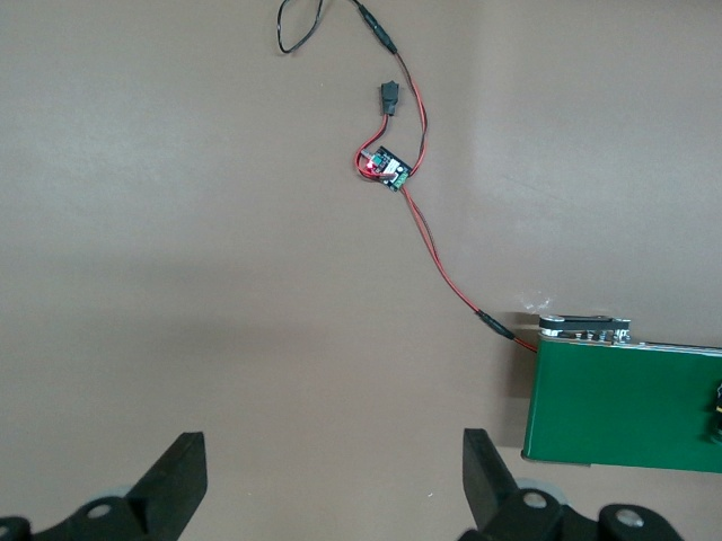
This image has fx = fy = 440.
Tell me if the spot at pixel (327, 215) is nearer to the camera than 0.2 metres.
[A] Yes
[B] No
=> B
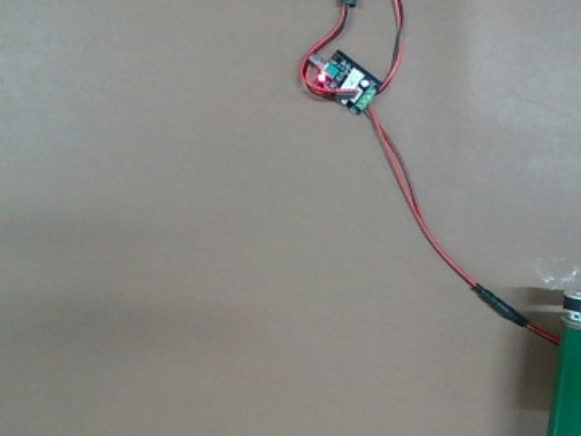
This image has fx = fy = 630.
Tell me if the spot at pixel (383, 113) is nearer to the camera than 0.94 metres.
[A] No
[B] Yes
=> B
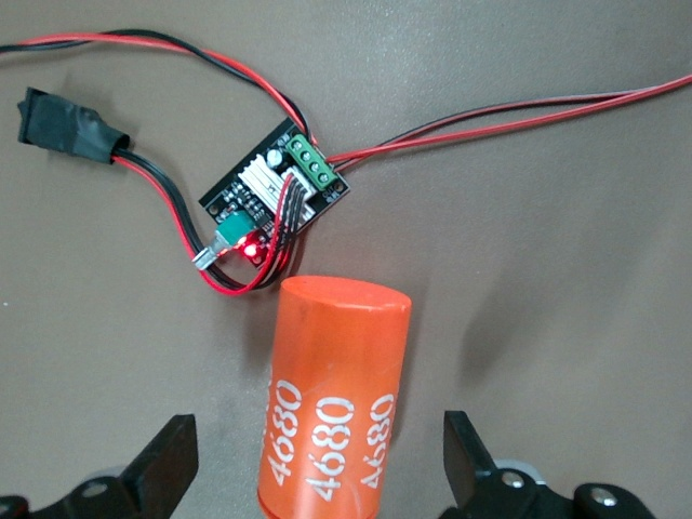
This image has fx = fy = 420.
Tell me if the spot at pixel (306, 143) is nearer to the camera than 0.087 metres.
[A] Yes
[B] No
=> B
